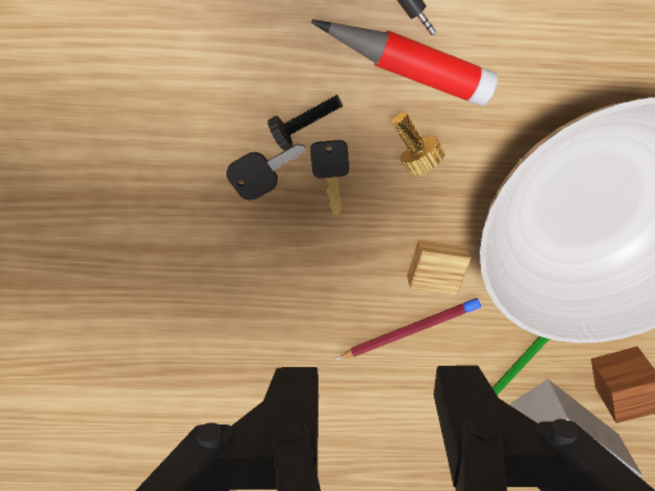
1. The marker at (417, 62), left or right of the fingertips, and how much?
1.4 inches right
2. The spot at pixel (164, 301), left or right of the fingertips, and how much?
4.9 inches left
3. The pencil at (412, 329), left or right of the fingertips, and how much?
2.0 inches right
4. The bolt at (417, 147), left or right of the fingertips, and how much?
1.6 inches right
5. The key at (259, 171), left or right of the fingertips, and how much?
2.0 inches left
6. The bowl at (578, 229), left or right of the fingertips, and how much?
6.0 inches right
